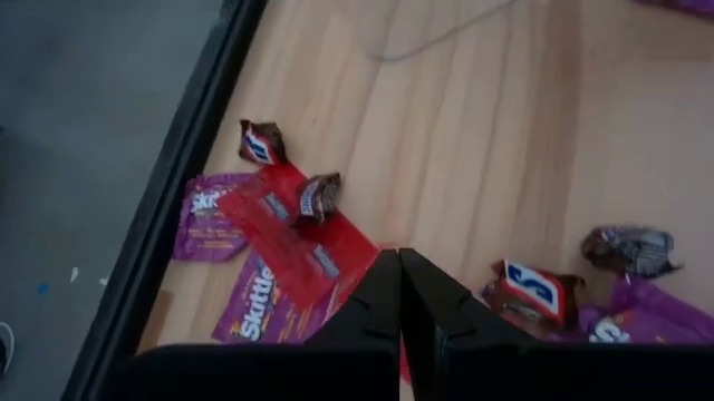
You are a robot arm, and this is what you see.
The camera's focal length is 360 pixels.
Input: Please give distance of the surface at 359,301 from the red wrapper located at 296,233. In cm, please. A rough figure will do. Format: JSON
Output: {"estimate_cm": 19}
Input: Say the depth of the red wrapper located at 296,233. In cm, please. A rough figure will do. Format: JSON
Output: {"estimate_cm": 25}
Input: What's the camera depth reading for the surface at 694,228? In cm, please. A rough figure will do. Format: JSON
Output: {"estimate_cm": 19}
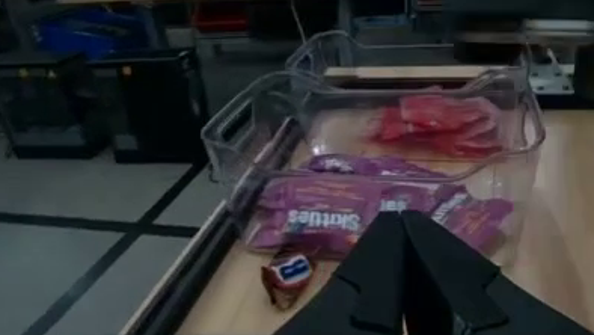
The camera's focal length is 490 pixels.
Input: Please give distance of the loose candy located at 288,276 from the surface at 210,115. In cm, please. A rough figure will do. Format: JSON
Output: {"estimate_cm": 231}
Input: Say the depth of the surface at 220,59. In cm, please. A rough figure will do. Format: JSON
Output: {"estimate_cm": 374}
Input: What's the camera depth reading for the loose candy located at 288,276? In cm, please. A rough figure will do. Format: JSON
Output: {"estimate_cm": 36}
